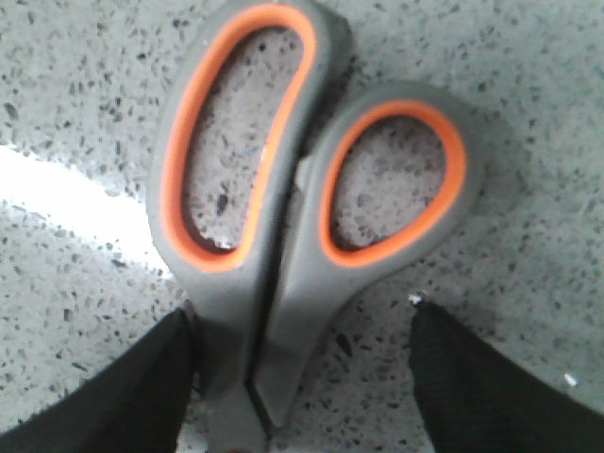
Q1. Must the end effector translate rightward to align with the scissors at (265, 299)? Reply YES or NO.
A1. NO

